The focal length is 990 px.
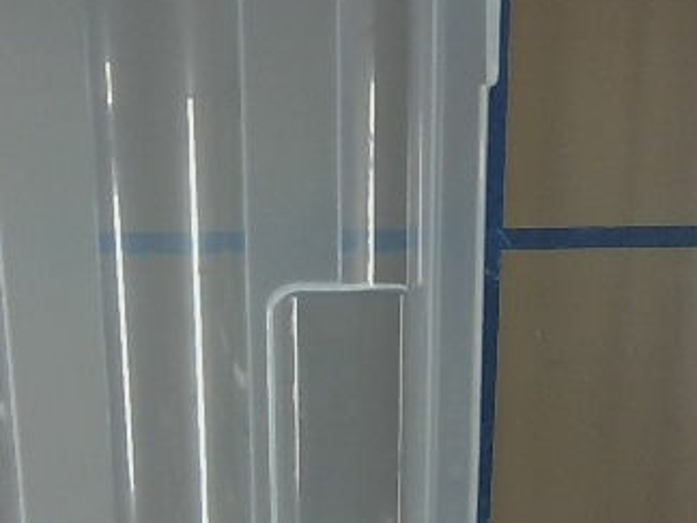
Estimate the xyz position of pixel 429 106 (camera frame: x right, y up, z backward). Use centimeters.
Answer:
(3.5, 6.8, -43.1)

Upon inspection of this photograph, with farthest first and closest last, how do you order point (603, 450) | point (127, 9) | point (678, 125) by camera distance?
point (603, 450) > point (678, 125) > point (127, 9)

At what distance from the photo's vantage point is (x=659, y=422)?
477mm

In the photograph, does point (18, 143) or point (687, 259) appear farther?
point (687, 259)

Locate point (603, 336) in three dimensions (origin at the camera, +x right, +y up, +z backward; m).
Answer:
(0.119, -0.035, -0.463)

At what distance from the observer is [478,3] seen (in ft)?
1.380

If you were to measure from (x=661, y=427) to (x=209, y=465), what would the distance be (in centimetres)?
21.6

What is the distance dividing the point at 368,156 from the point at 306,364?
0.100 metres

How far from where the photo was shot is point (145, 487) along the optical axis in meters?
0.468

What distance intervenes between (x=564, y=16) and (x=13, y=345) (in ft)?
0.923

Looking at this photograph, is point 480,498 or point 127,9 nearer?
point 127,9

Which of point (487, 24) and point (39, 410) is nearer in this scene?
point (487, 24)

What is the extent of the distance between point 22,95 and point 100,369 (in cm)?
12.5

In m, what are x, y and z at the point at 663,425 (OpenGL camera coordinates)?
(0.152, -0.079, -0.477)

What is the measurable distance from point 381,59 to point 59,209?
0.503 feet

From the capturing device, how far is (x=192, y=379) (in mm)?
456

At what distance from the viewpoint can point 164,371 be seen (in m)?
0.454

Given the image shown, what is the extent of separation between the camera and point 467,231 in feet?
1.464

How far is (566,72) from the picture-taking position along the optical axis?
1.412 feet

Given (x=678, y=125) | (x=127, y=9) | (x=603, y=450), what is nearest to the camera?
(x=127, y=9)

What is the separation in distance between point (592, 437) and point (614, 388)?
27 millimetres

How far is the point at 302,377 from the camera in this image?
0.459m

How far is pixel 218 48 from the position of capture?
419mm
